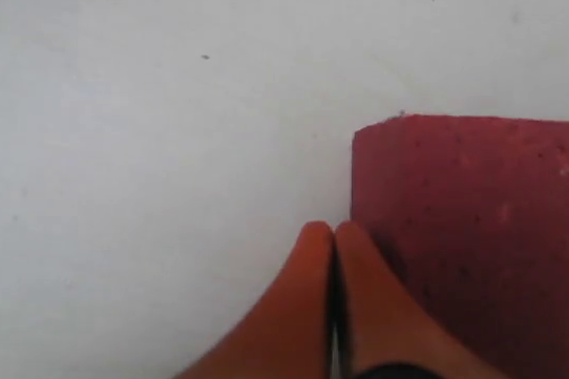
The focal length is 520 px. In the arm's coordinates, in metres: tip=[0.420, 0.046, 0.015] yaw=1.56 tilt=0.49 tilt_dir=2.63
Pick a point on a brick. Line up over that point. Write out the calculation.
Brick: pixel (519, 245)
Spot straight below the gripper: (310, 244)
Offset right in the picture ≈ 0.030 m
Offset up in the picture ≈ 0.007 m
Picture right, in the arm's axes = (cos(yaw), sin(yaw)) = (cos(1.56), sin(1.56)) = (0.011, 1.000)
Picture up, in the arm's axes = (-sin(yaw), cos(yaw)) = (-1.000, 0.011)
Move = offset right × picture right + offset up × picture up = 0.030 × (0.011, 1.000) + 0.007 × (-1.000, 0.011) = (-0.007, 0.030) m
New position = tip + move = (0.420, 0.046) + (-0.007, 0.030) = (0.413, 0.076) m
Distance to move = √((-0.007)² + 0.030²) = 0.031 m
Lined up before the move (within 0.02 m)? 0.031 ≥ 0.02, so no
